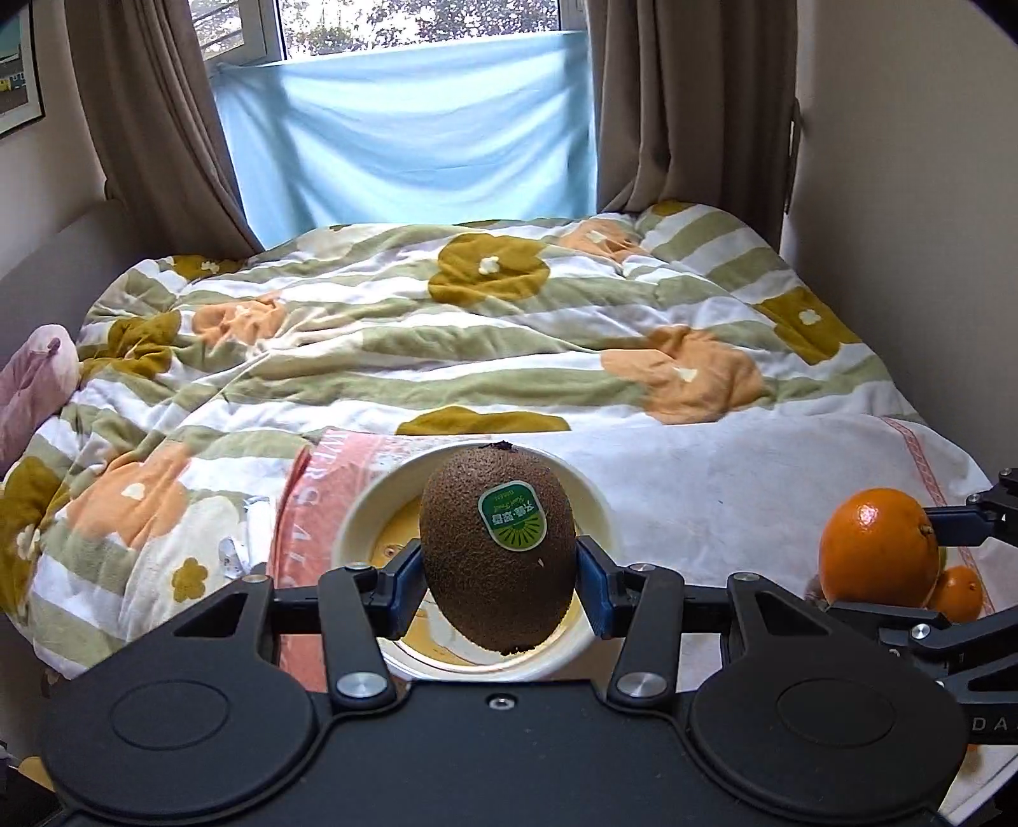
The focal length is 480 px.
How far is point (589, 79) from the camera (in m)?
1.112
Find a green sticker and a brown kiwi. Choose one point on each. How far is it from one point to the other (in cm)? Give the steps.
Green sticker: pixel (510, 509), depth ≈ 13.1 cm
Brown kiwi: pixel (507, 598), depth ≈ 12.5 cm
Difference across the image ≈ 2.4 cm
Depth difference = 13.1 − 12.5 = 0.6 cm
Straight-line distance = √(difference across the image² + depth difference²) = √(2.4² + 0.6²) = 2.5 cm
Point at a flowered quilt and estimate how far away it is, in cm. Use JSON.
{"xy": [666, 314], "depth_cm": 84.6}
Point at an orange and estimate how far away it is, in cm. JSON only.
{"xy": [878, 544], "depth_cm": 13.1}
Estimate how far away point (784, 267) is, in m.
0.940
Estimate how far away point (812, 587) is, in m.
0.275
